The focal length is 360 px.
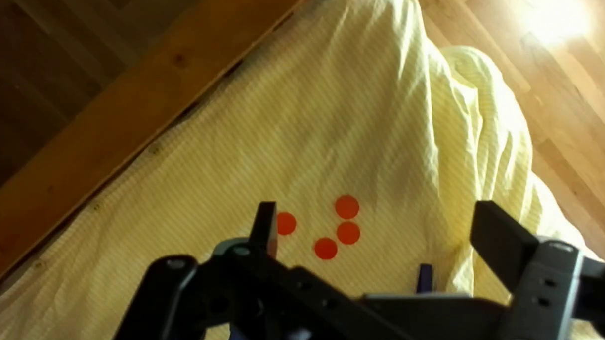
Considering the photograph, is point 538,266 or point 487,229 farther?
point 487,229

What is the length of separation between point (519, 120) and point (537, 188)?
10.1 centimetres

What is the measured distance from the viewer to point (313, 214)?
1.647 ft

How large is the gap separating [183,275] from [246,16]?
12.33 inches

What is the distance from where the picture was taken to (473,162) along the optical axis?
1.452 ft

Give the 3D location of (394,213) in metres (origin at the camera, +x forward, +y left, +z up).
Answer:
(0.493, -0.125, -0.059)

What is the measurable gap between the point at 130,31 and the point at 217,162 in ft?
3.590

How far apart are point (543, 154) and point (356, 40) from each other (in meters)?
1.157

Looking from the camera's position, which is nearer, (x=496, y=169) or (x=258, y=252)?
(x=258, y=252)

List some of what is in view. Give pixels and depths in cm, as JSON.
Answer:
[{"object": "wooden bed rail", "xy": [137, 96], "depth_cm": 37.5}]

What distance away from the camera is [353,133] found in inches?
18.14

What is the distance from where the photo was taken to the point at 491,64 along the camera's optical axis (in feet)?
1.883

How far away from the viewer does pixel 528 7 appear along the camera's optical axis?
118.8 cm

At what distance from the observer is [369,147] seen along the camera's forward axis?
0.464 m

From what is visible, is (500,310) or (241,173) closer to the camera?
(500,310)

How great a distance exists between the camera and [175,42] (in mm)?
362

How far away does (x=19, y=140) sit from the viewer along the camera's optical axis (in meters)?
1.425

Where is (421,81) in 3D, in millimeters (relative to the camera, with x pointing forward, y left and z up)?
(438, -143, 107)
